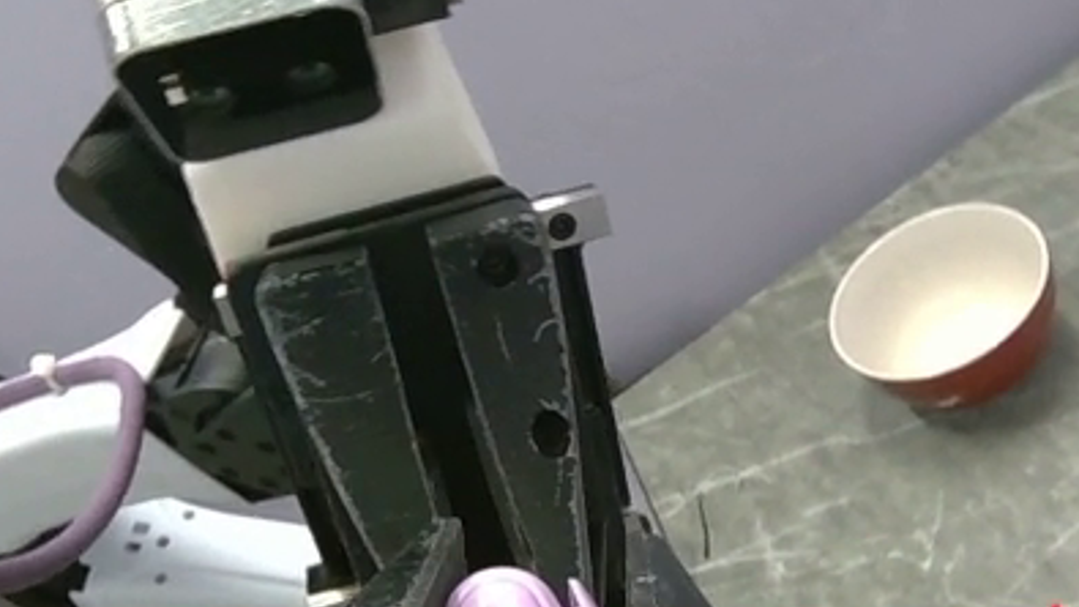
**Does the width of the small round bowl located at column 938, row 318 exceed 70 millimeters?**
Yes.

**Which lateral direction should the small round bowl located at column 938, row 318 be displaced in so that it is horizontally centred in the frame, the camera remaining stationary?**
Left.

